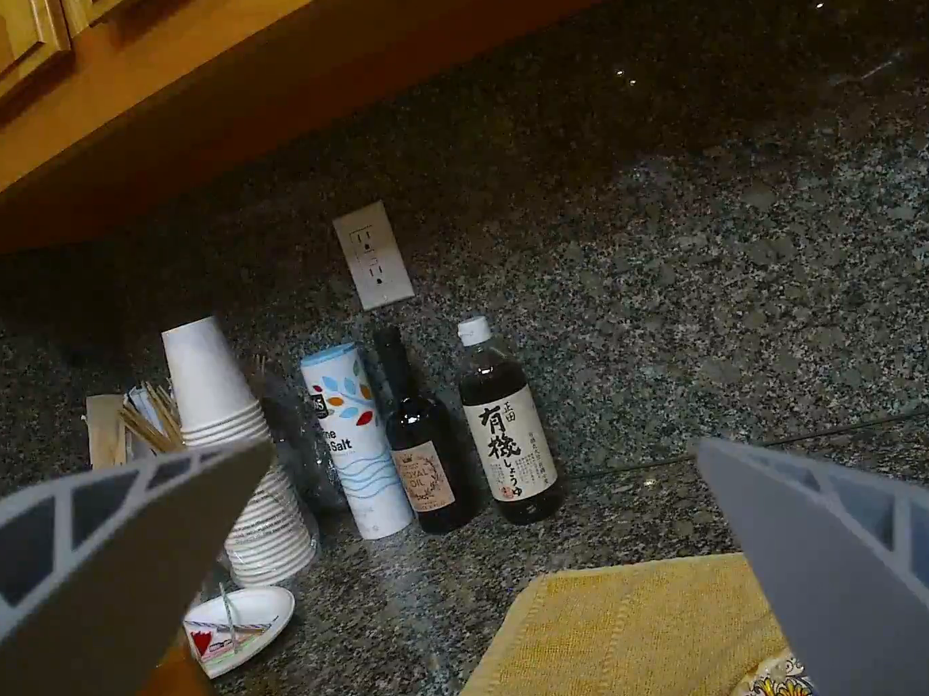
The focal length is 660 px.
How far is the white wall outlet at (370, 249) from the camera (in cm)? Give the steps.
Real size ≈ 11.1 cm
Opposite edges: (356, 209), (389, 302)
Size in the image = √((389 - 356)² + (302 - 209)²) = 99 px
Depth = focal length × real size / size in the image = 660 × 11.1 / 99 = 74.0 cm
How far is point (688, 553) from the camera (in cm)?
49.1
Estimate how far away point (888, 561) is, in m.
0.07
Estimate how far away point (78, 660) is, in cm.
6.6
